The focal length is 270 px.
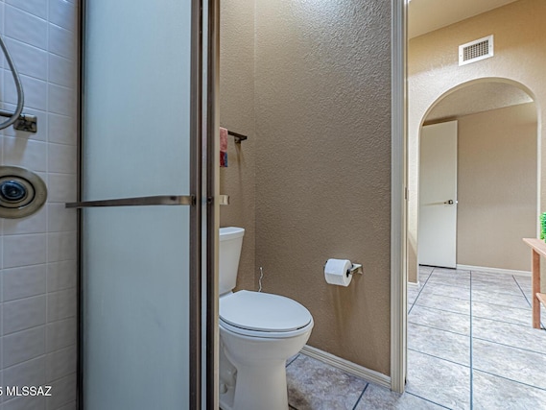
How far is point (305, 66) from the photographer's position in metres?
1.60

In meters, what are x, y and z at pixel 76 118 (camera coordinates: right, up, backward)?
(-0.82, 0.36, -1.10)

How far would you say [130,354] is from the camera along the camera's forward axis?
816 millimetres

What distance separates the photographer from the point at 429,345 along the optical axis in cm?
170

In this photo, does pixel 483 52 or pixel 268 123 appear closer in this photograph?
pixel 268 123

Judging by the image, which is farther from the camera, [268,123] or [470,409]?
[268,123]

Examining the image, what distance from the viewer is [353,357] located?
1.42 metres

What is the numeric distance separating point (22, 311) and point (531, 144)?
494 centimetres

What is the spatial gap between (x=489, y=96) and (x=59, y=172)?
4.27 metres

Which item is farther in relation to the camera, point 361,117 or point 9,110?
point 361,117

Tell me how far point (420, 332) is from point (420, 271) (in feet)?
6.70

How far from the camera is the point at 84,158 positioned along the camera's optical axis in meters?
1.07

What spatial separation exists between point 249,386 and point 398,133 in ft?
4.25

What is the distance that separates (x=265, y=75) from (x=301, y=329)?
62.0 inches

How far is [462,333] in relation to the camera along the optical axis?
6.04ft

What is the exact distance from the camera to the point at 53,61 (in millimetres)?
1038

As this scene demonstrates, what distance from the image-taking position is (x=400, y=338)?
1.26m

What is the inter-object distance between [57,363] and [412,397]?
5.05ft

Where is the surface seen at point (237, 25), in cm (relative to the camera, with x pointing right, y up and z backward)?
(-23, 117, -173)

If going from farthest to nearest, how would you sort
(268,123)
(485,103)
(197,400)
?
(485,103) → (268,123) → (197,400)

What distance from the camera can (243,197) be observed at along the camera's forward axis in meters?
1.77

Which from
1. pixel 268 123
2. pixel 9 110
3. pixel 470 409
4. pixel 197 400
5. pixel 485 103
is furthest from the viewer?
pixel 485 103

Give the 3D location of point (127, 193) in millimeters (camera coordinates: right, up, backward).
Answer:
(-447, 36, -813)
